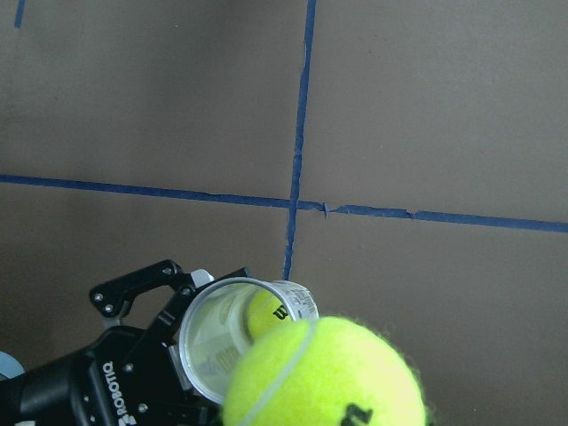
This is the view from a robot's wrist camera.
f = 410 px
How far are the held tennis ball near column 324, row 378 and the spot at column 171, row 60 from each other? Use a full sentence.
Between the held tennis ball near column 324, row 378 and the spot at column 171, row 60, the distance is 45.9 centimetres.
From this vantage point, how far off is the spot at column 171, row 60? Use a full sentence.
Seen from the camera, the spot at column 171, row 60 lies at a depth of 51.5 centimetres.
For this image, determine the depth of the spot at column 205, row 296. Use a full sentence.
The distance from the camera to the spot at column 205, row 296 comes out to 26.9 centimetres.
